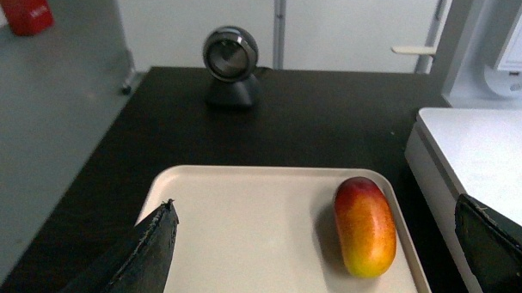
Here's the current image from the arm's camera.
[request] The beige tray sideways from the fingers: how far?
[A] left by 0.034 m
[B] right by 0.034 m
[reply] A
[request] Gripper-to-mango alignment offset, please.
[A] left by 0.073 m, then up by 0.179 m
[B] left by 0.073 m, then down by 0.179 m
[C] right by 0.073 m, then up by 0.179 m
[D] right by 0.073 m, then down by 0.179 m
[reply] D
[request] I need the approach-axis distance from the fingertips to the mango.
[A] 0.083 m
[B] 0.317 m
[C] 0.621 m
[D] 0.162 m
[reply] D
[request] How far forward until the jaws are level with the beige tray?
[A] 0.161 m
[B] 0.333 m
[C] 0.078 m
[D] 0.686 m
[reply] A
